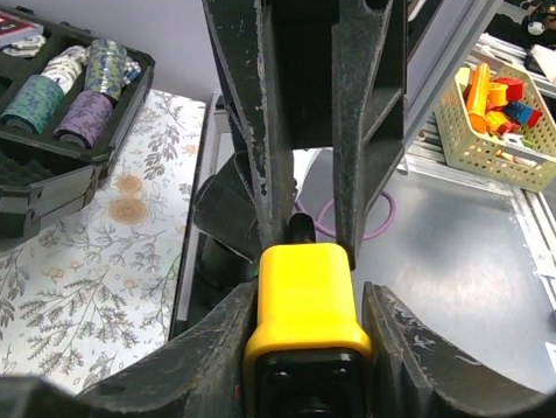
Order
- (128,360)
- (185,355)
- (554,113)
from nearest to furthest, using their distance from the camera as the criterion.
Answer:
(185,355)
(128,360)
(554,113)

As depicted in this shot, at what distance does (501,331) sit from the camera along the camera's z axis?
606 mm

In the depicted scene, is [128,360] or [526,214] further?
[526,214]

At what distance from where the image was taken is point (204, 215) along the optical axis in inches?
17.19

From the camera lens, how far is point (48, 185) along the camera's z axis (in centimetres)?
37.8

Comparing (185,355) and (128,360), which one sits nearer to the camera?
(185,355)

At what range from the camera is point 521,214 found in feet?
2.602

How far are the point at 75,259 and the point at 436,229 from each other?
47.0 cm

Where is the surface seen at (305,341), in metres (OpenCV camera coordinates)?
(0.006, 0.027, 0.103)

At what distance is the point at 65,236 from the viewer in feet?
1.724

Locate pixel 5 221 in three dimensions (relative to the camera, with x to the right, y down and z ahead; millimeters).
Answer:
(-172, 8, 333)

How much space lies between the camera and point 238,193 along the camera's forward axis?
0.434 meters

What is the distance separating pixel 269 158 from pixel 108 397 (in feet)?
0.296

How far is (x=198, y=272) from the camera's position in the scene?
1.726 ft

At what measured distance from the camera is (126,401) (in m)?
0.065

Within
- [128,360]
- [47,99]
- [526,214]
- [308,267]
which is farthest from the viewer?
[526,214]

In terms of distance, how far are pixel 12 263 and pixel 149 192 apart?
16.3cm

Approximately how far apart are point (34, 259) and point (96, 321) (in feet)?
0.293

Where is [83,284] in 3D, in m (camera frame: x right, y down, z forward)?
(-0.185, 0.072, 0.494)

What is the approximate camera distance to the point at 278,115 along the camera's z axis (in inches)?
6.21

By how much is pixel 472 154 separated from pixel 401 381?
78.6 centimetres

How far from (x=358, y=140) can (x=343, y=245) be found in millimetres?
31
